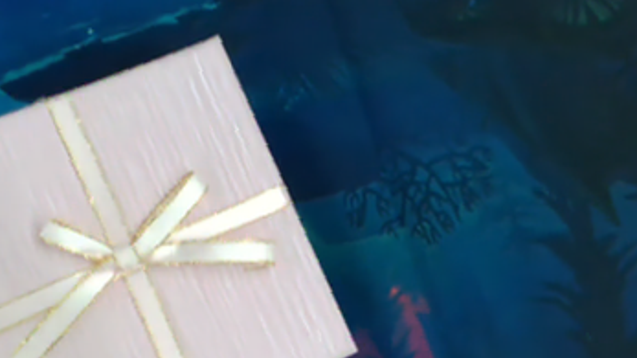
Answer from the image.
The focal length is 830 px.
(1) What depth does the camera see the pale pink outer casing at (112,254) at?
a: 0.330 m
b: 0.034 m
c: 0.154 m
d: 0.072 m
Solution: a
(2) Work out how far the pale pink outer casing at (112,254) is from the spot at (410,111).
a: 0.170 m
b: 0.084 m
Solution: a
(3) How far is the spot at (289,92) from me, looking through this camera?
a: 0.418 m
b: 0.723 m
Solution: a
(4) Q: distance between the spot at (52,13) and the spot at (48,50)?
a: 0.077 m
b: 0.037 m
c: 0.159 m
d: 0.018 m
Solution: d
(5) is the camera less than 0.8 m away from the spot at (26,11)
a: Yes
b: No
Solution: a
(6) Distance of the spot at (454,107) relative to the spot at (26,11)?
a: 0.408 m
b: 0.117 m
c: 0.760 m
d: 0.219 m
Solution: d
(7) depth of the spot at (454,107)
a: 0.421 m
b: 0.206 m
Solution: a
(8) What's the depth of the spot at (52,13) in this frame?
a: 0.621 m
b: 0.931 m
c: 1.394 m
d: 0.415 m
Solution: d
